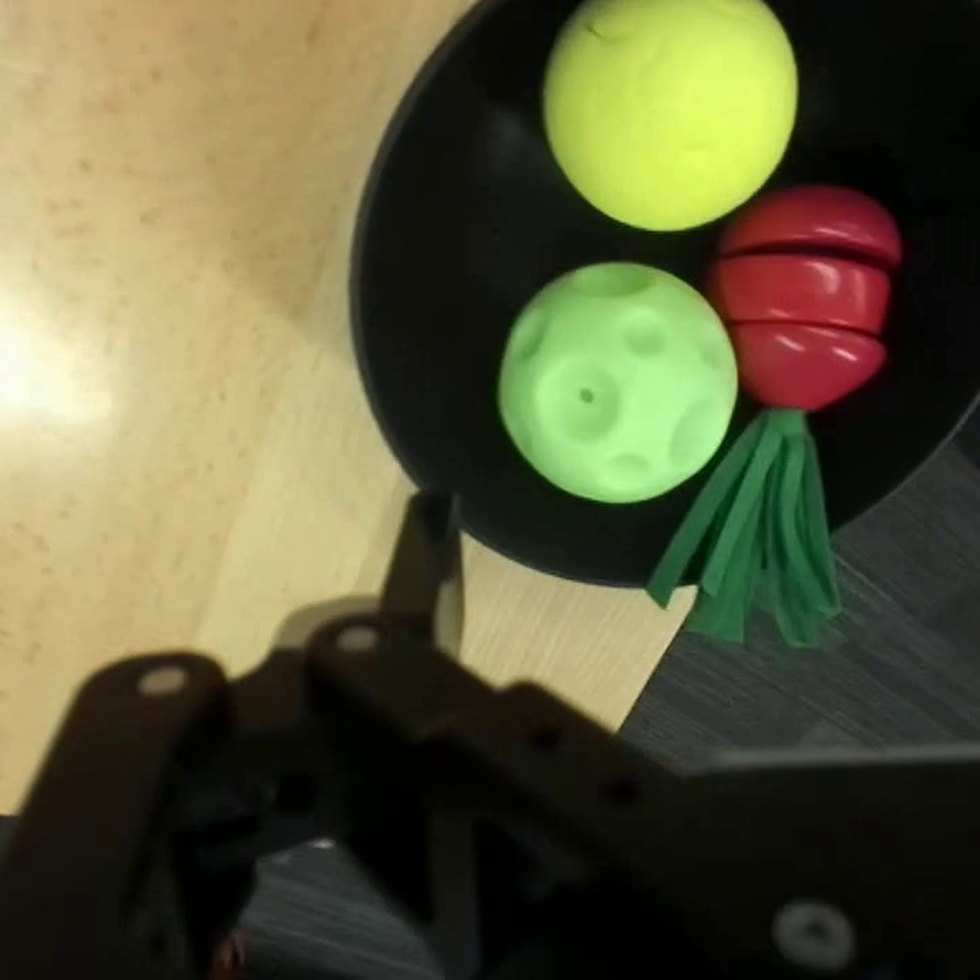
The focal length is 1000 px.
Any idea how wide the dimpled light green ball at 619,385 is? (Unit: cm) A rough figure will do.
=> approx. 6 centimeters
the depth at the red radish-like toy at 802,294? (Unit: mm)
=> approx. 258 millimeters
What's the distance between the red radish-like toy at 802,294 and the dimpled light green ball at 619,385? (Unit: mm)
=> approx. 56 millimeters
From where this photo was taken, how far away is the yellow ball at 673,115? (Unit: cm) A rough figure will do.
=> approx. 22 centimeters
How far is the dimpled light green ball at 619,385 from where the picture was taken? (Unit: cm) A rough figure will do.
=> approx. 24 centimeters
